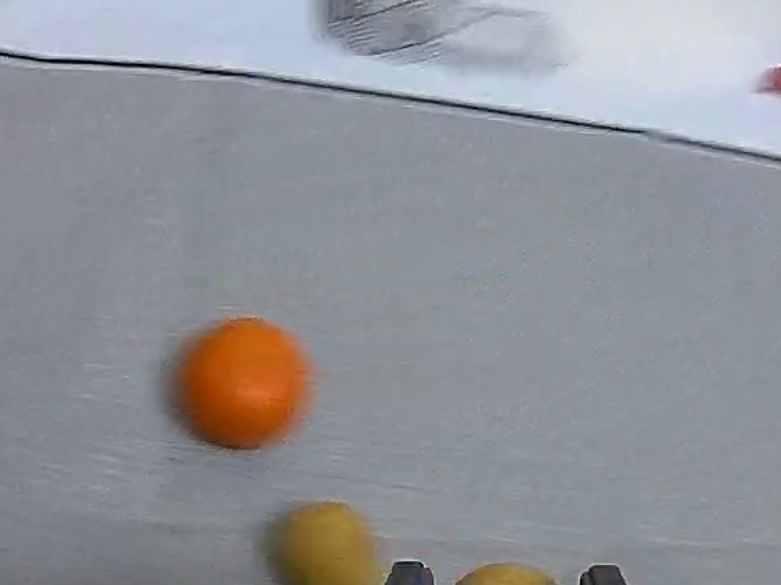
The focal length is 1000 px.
How far is the orange @ (241, 393) from me, looking through this camera? Round it. Reply in plain English. The camera is 28 cm from the orange @ (241, 393).
Let's figure out how wide the orange @ (241, 393) is. Round it. Reply in plain English. Close to 4 cm.
Estimate the camera's range to the yellow-green fruit @ (323, 544). Round it. Reply in plain English. Estimated at 27 cm.
Checking: how far is the orange @ (241, 393) from the yellow-green fruit @ (323, 544)? Round it. Reply in plain English. About 5 cm.
